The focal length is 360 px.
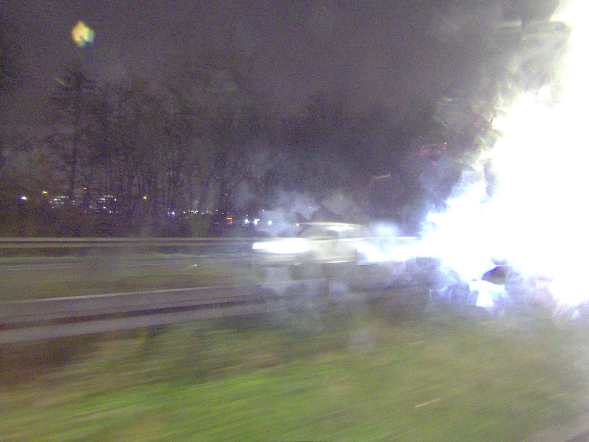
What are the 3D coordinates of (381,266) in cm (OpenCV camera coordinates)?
(120, 60, 493)

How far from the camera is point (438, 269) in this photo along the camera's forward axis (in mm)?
4899

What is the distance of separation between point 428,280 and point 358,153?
79.9ft

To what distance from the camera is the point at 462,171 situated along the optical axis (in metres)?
26.2

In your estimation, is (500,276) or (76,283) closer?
(500,276)

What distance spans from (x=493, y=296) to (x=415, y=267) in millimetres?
1832

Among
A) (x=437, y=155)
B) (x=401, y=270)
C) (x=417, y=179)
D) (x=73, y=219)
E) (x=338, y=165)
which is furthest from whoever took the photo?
(x=338, y=165)

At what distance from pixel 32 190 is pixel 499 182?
34485mm

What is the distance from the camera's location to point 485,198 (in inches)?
1170

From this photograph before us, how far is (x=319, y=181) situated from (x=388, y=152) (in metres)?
6.64

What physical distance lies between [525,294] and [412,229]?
18.5 metres

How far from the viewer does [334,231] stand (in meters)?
11.2

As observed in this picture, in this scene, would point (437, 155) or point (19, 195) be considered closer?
point (19, 195)

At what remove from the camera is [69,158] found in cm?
3330

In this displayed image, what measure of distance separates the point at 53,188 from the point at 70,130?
62.1ft

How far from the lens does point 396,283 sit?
4.57 m

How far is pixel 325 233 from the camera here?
1096 cm

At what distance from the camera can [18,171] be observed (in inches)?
606

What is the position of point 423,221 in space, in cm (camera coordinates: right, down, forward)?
(853, 3, 2368)

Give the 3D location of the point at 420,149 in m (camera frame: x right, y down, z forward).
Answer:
(8.82, -4.83, 25.08)

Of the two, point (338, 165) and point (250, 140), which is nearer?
point (250, 140)

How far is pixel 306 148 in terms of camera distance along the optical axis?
33.2 metres

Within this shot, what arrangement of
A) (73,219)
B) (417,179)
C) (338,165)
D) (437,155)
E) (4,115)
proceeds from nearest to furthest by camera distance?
(73,219) → (417,179) → (437,155) → (338,165) → (4,115)
